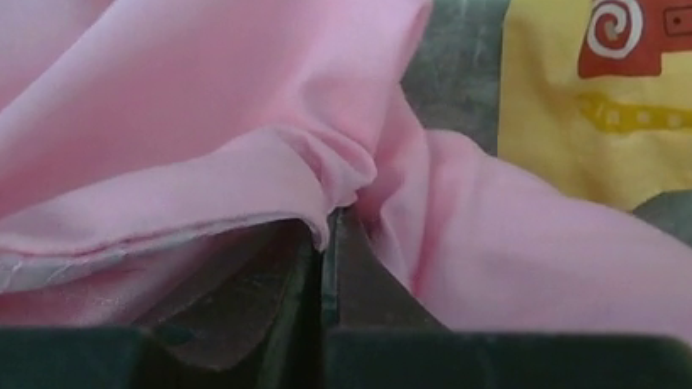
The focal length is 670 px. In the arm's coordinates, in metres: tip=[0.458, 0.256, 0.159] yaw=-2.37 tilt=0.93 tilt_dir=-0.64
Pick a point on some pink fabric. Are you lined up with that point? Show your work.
Pink fabric: at (39, 117)
Spot straight below the gripper: (409, 187)
Gap right in the picture ≈ -0.075 m
Gap up in the picture ≈ 0.023 m
Picture right, in the arm's axes = (cos(yaw), sin(yaw)) = (cos(-2.37), sin(-2.37)) = (-0.717, -0.697)
Picture up, in the arm's axes = (-sin(yaw), cos(yaw)) = (0.697, -0.717)
Move = gap right × picture right + gap up × picture up = -0.075 × (-0.717, -0.697) + 0.023 × (0.697, -0.717) = (0.070, 0.036) m
Target = tip + move = (0.458, 0.256) + (0.070, 0.036) = (0.528, 0.292) m
Length of the move = √(0.070² + 0.036²) = 0.079 m
Lined up (within 0.02 m)? 0.079 ≥ 0.02, so no
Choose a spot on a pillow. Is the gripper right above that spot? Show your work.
Pillow: at (691, 26)
Spot straight below the gripper: (409, 187)
Gap right in the picture ≈ 0.100 m
Gap up in the picture ≈ 0.055 m
Picture right, in the arm's axes = (cos(yaw), sin(yaw)) = (cos(-2.37), sin(-2.37)) = (-0.717, -0.697)
Picture up, in the arm's axes = (-sin(yaw), cos(yaw)) = (0.697, -0.717)
Move = gap right × picture right + gap up × picture up = 0.100 × (-0.717, -0.697) + 0.055 × (0.697, -0.717) = (-0.033, -0.109) m
Target = tip + move = (0.458, 0.256) + (-0.033, -0.109) = (0.425, 0.147) m
Length of the move = √((-0.033)² + (-0.109)²) = 0.114 m
Lined up (within 0.02 m)? 0.114 ≥ 0.02, so no
